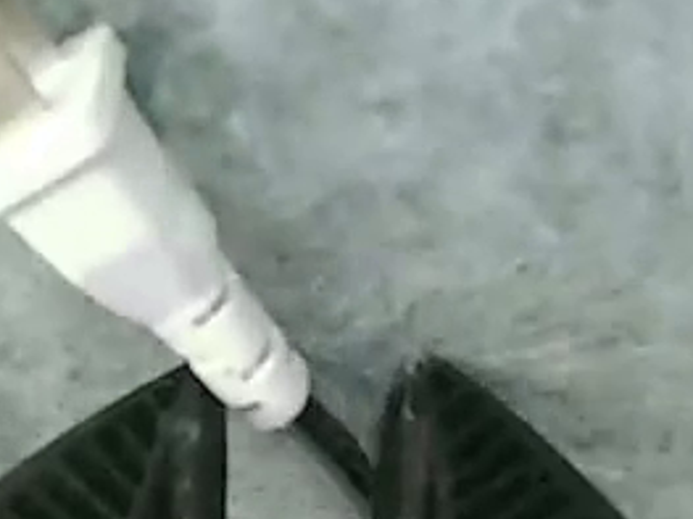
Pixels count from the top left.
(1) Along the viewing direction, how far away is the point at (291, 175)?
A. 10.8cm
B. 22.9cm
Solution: A. 10.8cm
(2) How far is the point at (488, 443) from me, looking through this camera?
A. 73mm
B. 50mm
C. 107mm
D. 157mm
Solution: C. 107mm
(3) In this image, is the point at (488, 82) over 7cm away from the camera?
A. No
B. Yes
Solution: B. Yes
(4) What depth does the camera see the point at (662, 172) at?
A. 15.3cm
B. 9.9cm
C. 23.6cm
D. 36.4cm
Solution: B. 9.9cm
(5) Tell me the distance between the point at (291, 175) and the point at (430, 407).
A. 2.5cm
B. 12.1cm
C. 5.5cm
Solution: A. 2.5cm
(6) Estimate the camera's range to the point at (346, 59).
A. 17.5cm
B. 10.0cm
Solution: B. 10.0cm
